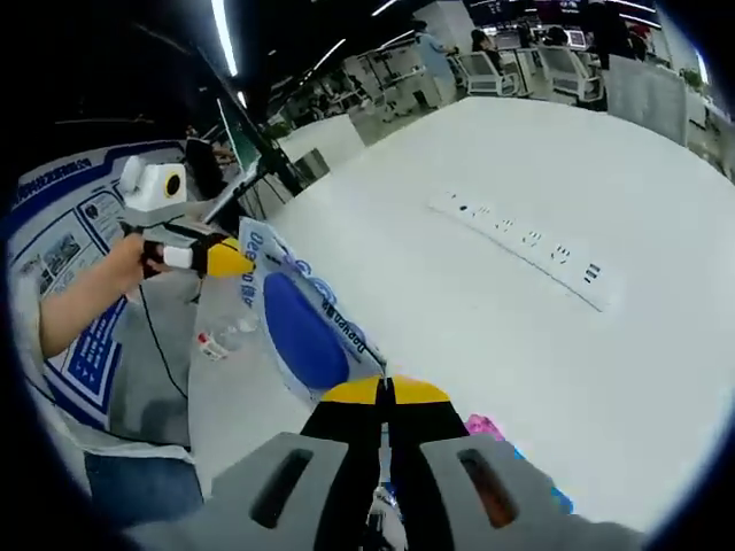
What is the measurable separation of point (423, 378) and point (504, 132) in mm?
531

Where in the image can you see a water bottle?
(224, 336)

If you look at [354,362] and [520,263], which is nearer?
[354,362]

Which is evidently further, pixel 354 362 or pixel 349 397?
pixel 354 362

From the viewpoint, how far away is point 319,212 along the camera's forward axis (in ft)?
1.711

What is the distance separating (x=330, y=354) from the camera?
0.506ft

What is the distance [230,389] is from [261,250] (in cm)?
24.7

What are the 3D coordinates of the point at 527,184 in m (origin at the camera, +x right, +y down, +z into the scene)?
(0.221, -0.127, 0.298)

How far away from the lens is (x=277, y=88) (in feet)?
12.723

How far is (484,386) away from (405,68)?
5.151 m

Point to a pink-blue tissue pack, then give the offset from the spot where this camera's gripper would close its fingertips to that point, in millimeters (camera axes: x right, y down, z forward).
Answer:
(481, 426), offset (61, 56, 6)

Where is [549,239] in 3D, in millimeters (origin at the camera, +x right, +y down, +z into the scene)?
(194, -34, 227)

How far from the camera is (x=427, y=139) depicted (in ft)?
1.846

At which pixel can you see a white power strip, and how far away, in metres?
(527, 246), 0.236 metres

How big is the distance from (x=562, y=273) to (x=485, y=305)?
9.1 cm

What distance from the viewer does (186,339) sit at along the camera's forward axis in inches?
16.91

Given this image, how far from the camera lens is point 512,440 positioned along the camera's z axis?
129mm

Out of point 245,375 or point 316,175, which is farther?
point 316,175

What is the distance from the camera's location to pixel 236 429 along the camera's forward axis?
9.02 inches

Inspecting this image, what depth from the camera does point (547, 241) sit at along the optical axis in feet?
0.744
